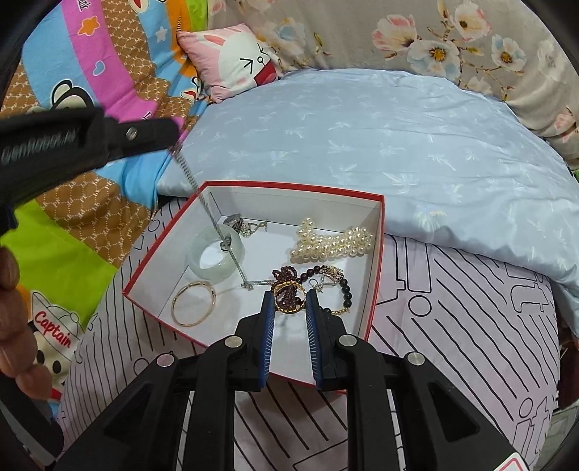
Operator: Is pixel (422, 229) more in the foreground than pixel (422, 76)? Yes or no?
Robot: Yes
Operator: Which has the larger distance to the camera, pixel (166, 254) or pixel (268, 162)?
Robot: Pixel (268, 162)
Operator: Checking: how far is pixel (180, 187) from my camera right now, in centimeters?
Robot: 33.6 cm
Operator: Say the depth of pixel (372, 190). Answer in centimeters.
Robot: 25.8 cm
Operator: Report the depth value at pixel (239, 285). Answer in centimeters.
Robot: 24.3 cm
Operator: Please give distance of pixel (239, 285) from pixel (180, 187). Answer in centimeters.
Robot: 21.0 cm
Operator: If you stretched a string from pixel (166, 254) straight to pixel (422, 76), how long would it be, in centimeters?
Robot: 96.3 cm
